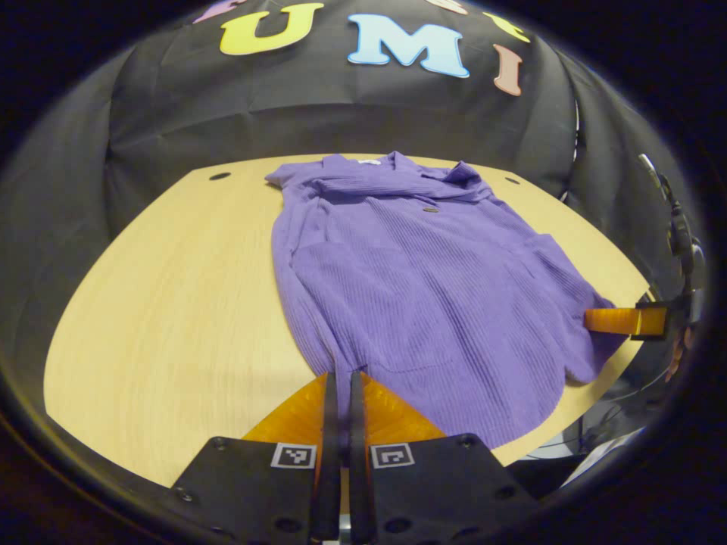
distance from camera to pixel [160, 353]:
0.145 m
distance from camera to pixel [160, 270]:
0.223 m
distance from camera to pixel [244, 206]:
0.361 m
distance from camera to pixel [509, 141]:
0.689 m
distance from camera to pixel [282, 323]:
0.191 m
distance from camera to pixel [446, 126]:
0.641 m
